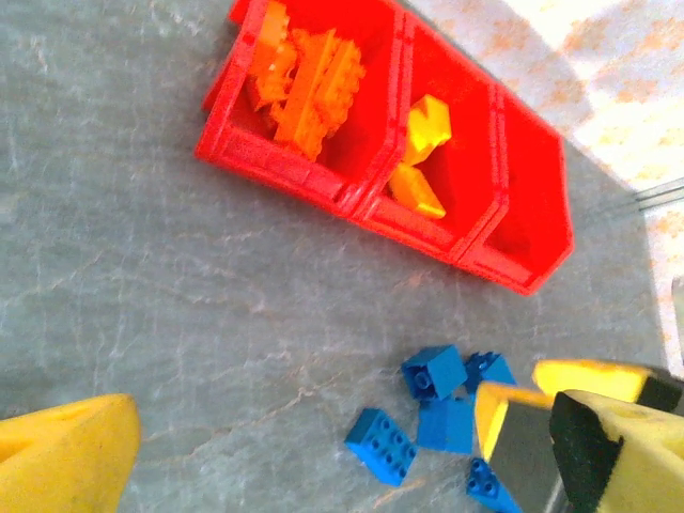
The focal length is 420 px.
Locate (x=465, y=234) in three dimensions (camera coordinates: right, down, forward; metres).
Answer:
(0.112, -0.020, 0.366)

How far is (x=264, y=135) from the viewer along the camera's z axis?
324 mm

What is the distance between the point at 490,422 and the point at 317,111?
0.24 metres

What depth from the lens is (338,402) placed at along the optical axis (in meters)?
0.31

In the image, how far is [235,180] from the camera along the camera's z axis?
307 millimetres

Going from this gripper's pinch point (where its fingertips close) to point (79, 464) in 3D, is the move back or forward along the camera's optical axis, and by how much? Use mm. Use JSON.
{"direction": "back", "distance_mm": 17}

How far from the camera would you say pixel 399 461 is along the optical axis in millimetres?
308

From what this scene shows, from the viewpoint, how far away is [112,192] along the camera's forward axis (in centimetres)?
25.6

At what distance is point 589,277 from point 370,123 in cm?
45.8

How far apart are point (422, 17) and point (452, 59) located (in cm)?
18.6

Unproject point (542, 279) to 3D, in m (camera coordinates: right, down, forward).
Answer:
(0.212, 0.023, 0.431)

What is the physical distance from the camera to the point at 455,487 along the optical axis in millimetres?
358

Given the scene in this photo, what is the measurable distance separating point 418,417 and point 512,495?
16.2 centimetres

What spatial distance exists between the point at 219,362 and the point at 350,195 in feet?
0.48

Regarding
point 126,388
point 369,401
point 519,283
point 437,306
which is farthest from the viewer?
point 519,283

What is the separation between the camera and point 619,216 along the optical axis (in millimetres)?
721

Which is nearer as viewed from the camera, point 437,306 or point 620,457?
point 620,457

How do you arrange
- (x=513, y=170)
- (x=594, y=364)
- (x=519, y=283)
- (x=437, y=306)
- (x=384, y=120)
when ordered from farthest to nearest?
1. (x=513, y=170)
2. (x=519, y=283)
3. (x=437, y=306)
4. (x=384, y=120)
5. (x=594, y=364)

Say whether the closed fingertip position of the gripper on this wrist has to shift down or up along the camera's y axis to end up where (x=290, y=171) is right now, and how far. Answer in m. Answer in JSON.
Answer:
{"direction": "up", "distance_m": 0.094}

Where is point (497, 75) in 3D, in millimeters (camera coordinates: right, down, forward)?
(236, -267, 612)

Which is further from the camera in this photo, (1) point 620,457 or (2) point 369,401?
(2) point 369,401

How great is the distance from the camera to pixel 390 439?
0.31m

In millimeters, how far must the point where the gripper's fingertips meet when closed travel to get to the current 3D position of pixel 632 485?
53

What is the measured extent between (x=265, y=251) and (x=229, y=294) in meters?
0.04

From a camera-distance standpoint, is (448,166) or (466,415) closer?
(466,415)

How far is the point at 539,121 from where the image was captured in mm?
446

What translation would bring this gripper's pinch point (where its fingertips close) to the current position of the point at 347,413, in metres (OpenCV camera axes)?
(0.007, 0.082, 0.221)
